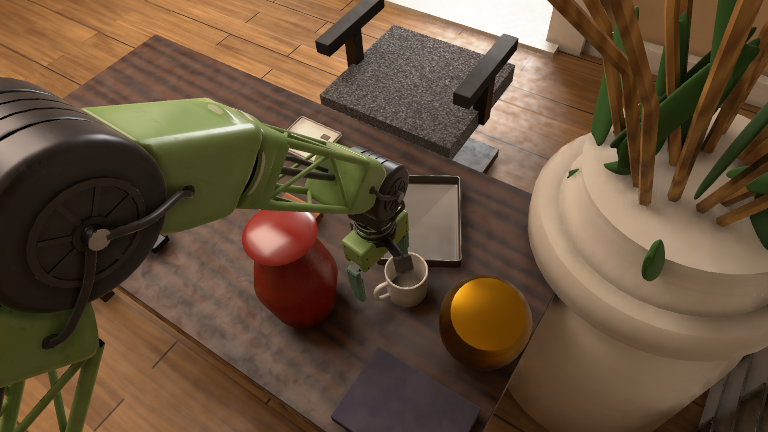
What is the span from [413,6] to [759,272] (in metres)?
2.685

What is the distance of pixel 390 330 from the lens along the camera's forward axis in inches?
45.47

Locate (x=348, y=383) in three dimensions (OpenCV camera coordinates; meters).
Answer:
(-0.073, 0.346, 1.090)

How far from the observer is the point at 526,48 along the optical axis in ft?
9.605

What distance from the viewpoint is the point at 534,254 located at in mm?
1226

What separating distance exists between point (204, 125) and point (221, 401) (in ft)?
5.443

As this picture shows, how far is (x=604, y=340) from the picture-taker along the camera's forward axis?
3.846ft

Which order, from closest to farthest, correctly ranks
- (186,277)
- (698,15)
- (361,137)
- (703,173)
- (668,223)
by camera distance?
(668,223) < (703,173) < (186,277) < (361,137) < (698,15)

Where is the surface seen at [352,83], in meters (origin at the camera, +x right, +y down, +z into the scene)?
(-0.121, -0.508, 2.019)

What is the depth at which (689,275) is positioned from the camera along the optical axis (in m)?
0.983

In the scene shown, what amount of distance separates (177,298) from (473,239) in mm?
716

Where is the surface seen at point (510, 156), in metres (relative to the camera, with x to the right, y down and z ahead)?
(0.591, -0.278, 2.461)

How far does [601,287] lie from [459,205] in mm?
386

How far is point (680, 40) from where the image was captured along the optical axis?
3.092 feet

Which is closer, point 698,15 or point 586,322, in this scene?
point 586,322

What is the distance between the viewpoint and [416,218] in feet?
4.362

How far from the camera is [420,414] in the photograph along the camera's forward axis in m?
1.017

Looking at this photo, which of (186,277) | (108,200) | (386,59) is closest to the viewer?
(108,200)

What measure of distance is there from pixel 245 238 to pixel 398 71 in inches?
49.72

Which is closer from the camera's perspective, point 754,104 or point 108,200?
point 108,200

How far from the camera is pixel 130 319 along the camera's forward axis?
205.9 cm

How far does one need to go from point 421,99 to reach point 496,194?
705 mm
